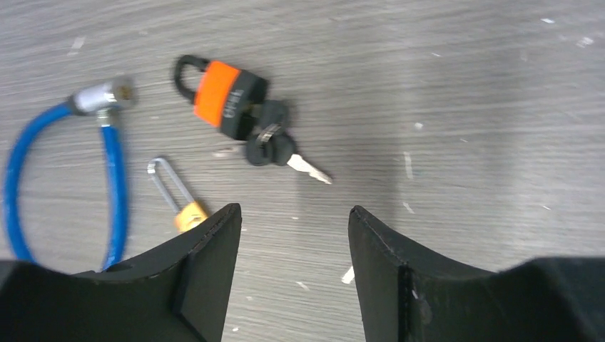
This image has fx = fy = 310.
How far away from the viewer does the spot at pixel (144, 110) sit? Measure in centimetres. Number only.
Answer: 26.2
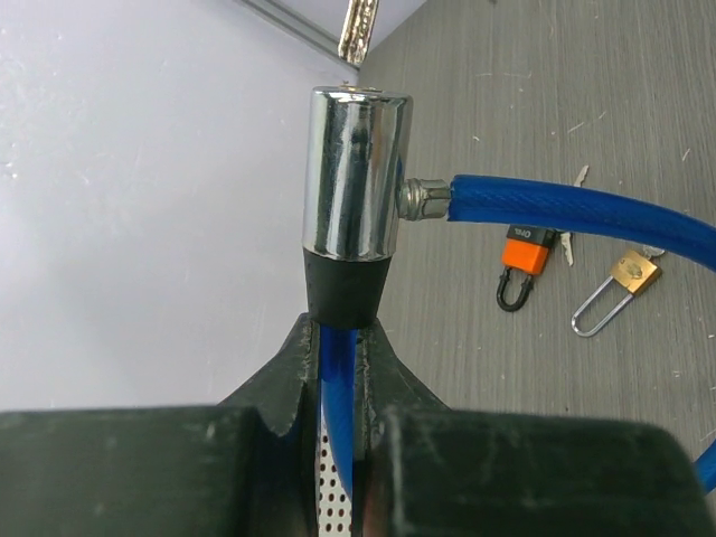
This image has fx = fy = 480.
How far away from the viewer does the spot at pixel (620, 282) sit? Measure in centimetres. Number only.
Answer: 38.2
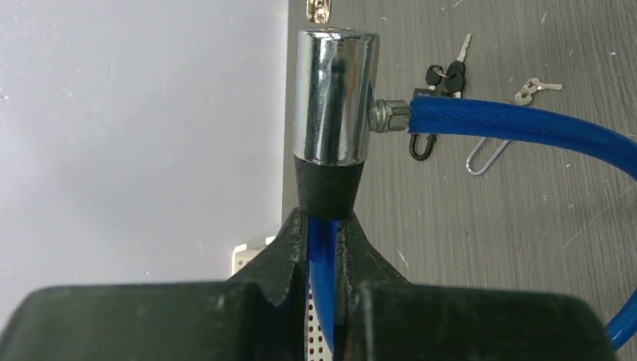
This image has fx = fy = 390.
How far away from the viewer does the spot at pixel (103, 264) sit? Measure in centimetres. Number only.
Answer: 61.8
